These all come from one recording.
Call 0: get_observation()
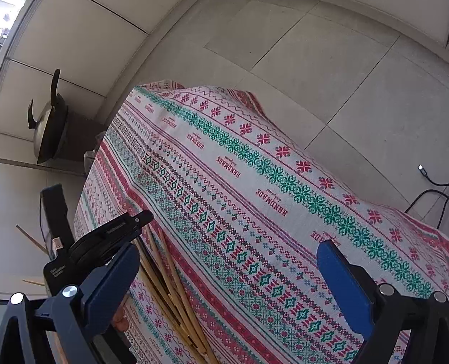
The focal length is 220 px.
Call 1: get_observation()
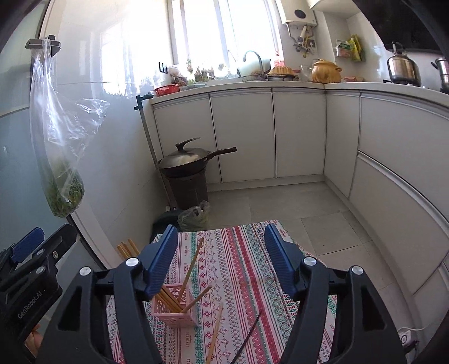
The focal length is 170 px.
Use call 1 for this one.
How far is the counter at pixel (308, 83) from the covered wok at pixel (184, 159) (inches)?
About 37.2 inches.
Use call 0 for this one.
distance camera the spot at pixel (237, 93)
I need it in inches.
The camera is 14.0 inches from the spot at pixel (237, 93).
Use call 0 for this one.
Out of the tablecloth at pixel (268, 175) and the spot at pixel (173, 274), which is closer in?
That would be the tablecloth at pixel (268, 175).
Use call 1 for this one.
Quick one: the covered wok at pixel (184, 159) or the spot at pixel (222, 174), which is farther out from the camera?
The spot at pixel (222, 174), it's more distant.
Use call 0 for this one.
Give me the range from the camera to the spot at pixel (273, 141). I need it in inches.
9.3 inches from the camera.
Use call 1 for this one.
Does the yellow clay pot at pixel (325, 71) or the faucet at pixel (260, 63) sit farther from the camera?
It would be the faucet.
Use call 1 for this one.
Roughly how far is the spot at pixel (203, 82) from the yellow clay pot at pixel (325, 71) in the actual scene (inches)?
roughly 43.0 inches
